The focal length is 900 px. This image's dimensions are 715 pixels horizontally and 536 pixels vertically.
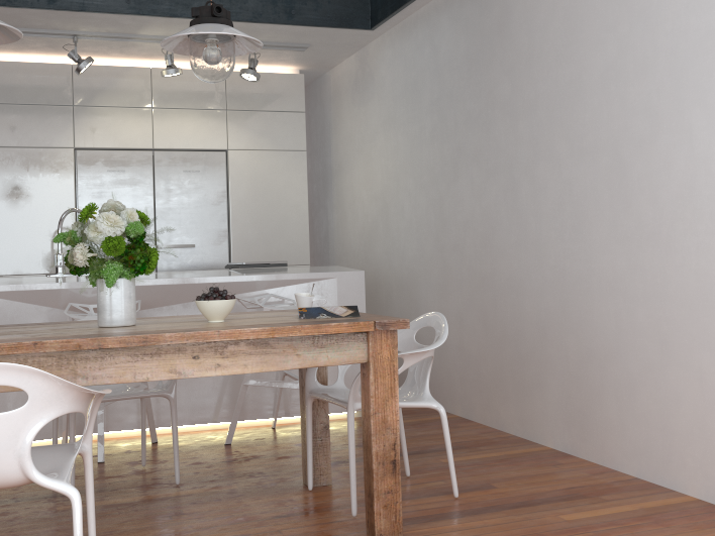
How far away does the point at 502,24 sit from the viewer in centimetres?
461

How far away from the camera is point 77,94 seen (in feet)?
21.6

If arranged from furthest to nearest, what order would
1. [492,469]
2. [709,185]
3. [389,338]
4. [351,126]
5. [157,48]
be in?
[351,126] → [157,48] → [492,469] → [709,185] → [389,338]

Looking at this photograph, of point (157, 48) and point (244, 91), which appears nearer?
point (157, 48)

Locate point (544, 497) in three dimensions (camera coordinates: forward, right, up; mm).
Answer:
(3463, 722, -882)

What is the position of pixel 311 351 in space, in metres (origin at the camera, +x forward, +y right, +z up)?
(2.95, -0.15, -0.27)

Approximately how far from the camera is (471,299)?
16.6 feet

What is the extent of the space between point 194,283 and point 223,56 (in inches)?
77.4

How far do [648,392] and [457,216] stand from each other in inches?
73.6

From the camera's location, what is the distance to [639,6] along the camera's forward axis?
3.55m

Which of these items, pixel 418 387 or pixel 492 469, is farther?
pixel 492 469

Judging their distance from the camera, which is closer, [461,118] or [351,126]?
[461,118]

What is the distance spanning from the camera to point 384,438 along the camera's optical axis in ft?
9.91

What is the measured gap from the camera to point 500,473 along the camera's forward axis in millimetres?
3857

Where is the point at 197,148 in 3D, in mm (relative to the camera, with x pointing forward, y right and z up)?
(6867, -1226, 914)

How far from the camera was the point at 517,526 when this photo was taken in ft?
10.2

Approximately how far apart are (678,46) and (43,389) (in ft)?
8.32

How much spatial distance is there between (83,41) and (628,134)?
13.3 feet

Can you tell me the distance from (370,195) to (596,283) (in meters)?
2.87

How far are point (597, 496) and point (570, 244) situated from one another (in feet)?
3.87

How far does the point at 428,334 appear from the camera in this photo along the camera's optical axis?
222 inches

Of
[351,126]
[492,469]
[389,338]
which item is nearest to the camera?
[389,338]

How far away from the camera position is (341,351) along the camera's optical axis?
9.80 ft
